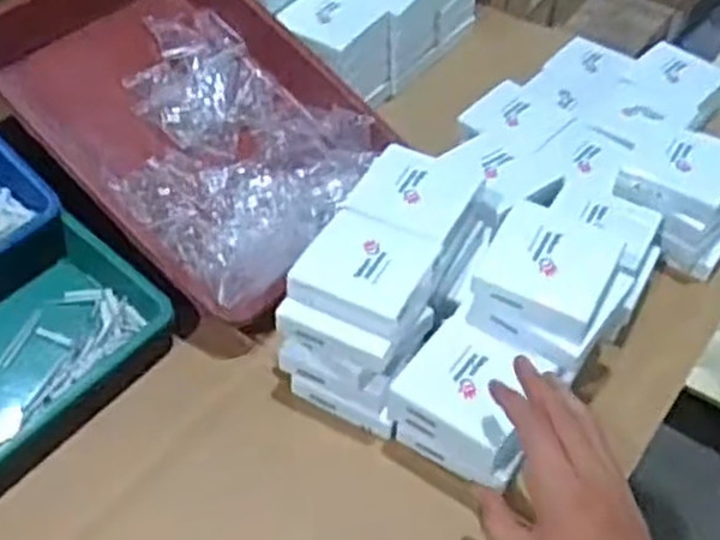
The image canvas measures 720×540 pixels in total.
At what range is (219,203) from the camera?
0.74m

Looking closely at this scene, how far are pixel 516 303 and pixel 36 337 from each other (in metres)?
0.37

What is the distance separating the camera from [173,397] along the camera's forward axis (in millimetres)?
660

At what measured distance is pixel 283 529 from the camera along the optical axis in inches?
24.09

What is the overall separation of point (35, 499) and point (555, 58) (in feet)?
2.28

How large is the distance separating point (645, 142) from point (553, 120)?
96mm

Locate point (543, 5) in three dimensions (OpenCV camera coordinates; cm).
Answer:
(42.9, -62.1, 203.0)

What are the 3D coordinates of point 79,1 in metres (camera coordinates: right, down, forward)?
(-0.260, -0.249, 0.788)

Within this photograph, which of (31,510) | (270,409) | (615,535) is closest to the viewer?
(615,535)

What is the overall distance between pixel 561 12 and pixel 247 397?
1.69 meters

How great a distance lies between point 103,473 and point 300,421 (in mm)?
147

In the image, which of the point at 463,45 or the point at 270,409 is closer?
the point at 270,409

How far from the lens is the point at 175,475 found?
2.062 ft

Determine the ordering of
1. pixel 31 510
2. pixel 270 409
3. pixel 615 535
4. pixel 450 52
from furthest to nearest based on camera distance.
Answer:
pixel 450 52 → pixel 270 409 → pixel 31 510 → pixel 615 535

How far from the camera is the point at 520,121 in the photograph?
83.5 cm

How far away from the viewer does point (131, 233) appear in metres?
0.67

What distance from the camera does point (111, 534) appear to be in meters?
0.60

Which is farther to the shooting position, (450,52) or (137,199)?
(450,52)

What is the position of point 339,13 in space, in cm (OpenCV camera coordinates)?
(-2.1, -25.2, 84.5)

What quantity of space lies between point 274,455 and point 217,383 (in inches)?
2.89

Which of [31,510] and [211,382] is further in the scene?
[211,382]

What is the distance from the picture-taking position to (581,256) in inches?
24.52

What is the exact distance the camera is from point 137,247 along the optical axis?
67.0 centimetres
